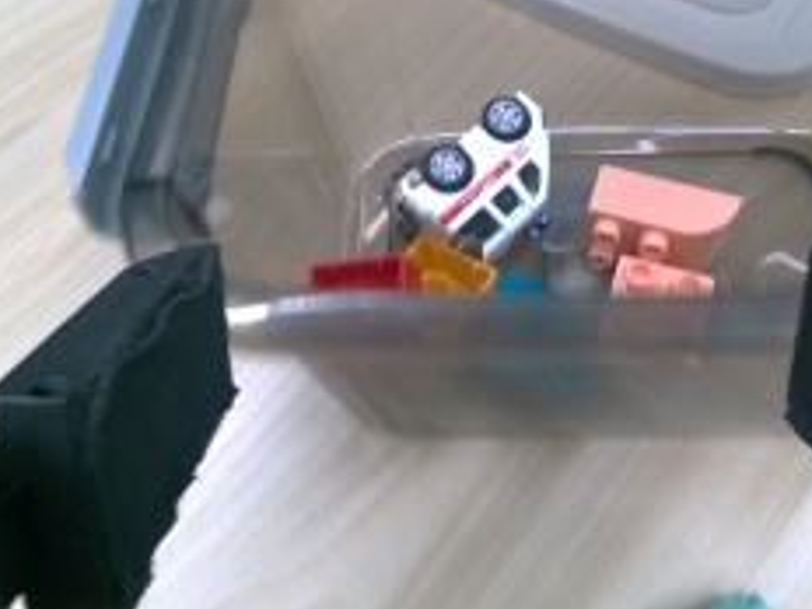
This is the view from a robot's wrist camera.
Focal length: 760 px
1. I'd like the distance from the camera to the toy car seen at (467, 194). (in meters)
0.254
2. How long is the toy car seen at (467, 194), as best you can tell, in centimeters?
5.3
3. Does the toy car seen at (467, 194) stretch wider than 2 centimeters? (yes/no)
yes
